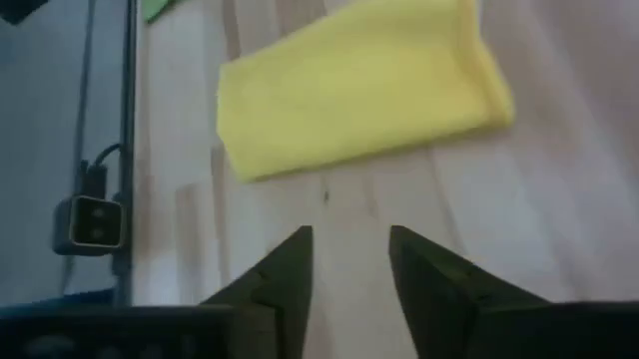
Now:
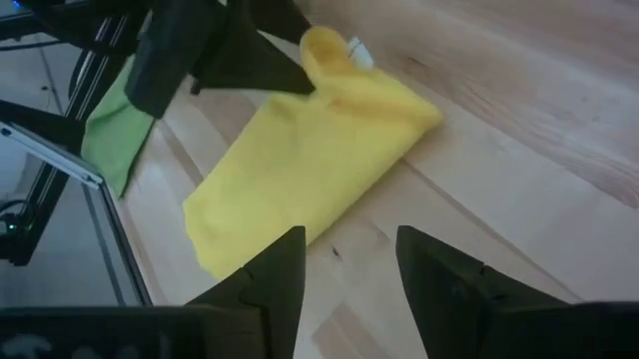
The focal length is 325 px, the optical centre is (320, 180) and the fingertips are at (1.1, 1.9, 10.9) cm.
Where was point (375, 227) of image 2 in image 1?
[367, 191]
